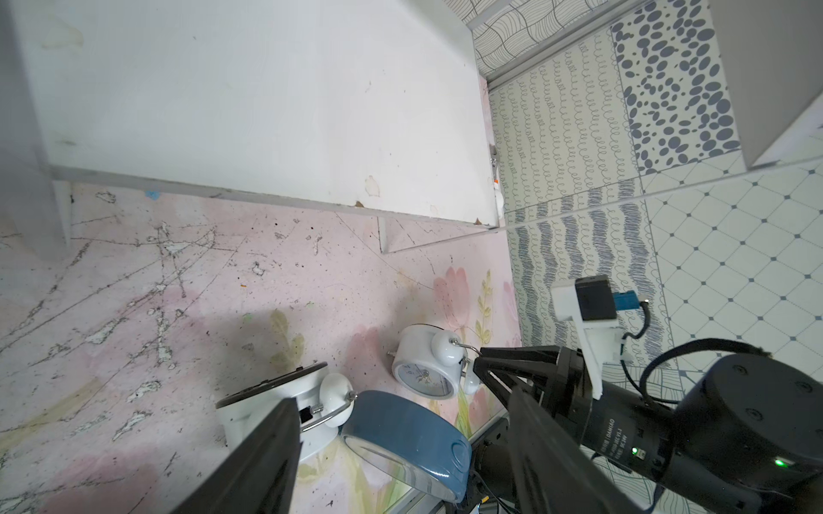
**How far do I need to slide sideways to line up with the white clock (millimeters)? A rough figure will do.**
right by 27

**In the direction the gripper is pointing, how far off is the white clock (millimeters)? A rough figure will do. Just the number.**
169

